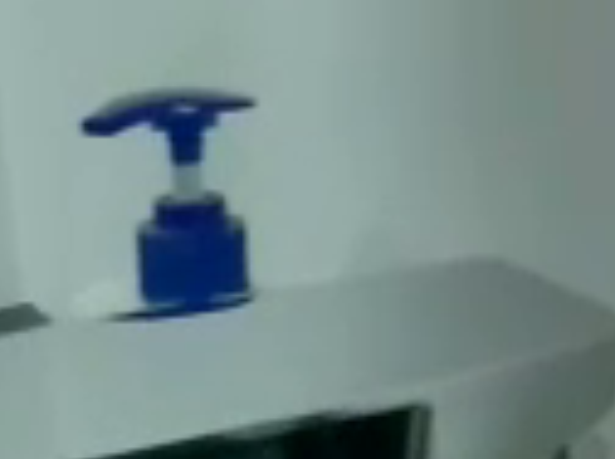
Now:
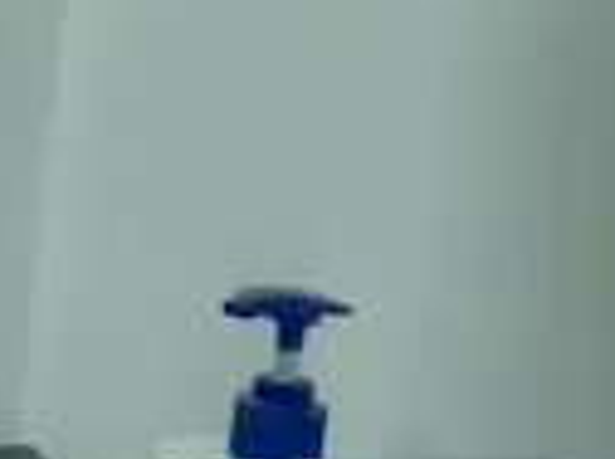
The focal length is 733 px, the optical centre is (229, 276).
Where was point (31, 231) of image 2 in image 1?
out of view
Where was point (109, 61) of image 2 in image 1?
out of view
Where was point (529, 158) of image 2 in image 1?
out of view
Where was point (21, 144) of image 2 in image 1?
out of view
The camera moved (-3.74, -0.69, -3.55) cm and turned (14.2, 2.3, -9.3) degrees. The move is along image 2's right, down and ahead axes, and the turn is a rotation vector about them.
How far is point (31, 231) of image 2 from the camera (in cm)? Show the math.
In image 1: out of view, so can't triangulate
Depth by eye ~ 63.1 cm
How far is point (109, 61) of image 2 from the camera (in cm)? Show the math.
In image 1: out of view, so can't triangulate
Depth by eye ~ 53.3 cm
